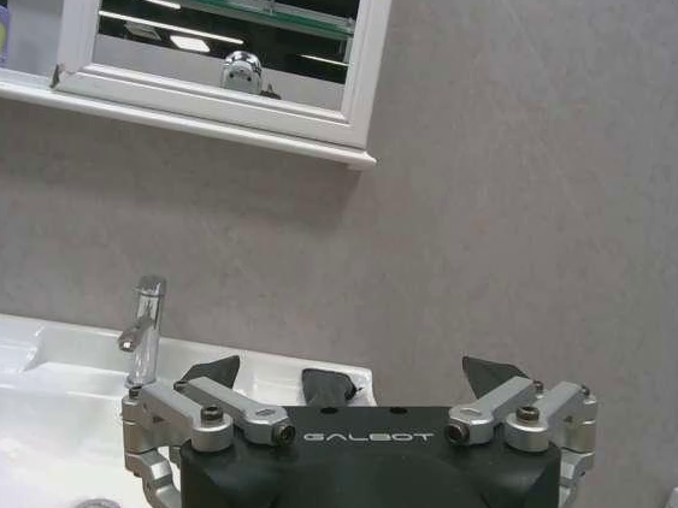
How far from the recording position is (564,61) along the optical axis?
30.63 inches

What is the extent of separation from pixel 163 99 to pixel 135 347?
349 millimetres

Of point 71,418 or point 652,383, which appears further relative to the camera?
point 652,383

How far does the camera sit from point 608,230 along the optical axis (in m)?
0.815

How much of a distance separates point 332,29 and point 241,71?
144mm

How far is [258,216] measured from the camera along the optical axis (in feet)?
2.473

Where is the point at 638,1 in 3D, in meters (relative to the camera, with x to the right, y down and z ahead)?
(0.493, -0.415, 0.780)

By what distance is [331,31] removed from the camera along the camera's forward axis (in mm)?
672

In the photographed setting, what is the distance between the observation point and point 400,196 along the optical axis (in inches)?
30.46

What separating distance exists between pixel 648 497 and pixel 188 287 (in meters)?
0.914

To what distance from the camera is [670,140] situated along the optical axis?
81.0 centimetres

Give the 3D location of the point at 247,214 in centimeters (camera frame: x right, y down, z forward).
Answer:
(-14.7, -6.3, 75.2)

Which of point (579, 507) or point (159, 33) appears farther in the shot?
point (579, 507)

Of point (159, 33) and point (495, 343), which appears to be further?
point (495, 343)

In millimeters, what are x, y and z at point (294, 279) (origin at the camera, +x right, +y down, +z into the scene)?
(-73, 42, 770)

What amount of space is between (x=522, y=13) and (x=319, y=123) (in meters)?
0.404

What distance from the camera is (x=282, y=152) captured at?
2.455 ft

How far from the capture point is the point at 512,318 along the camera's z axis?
2.673 ft

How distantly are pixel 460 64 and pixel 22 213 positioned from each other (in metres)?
0.733

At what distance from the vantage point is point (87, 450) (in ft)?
2.080

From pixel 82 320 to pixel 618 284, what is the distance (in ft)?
2.970
